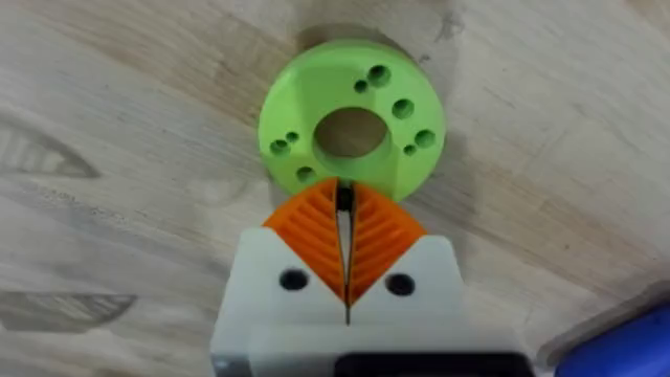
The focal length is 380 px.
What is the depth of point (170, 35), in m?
0.171
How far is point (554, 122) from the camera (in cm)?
20.1
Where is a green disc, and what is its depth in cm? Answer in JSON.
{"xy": [350, 73], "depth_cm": 17.7}
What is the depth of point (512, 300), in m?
0.278
